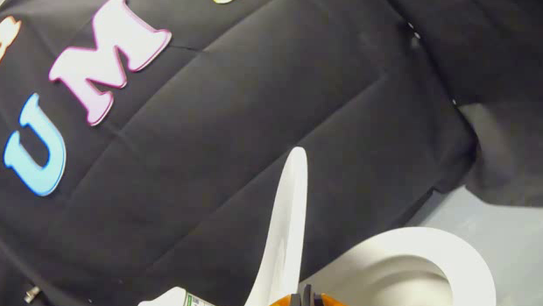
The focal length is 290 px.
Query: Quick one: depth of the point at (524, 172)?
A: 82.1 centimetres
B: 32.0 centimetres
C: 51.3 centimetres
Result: C: 51.3 centimetres
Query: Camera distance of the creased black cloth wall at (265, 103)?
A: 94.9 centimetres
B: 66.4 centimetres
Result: B: 66.4 centimetres
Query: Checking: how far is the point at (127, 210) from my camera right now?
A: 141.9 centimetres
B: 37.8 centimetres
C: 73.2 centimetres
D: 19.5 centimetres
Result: C: 73.2 centimetres
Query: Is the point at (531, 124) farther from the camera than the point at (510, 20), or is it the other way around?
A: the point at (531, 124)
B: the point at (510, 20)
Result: A: the point at (531, 124)
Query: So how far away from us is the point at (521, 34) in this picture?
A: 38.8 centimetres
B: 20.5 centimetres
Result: A: 38.8 centimetres
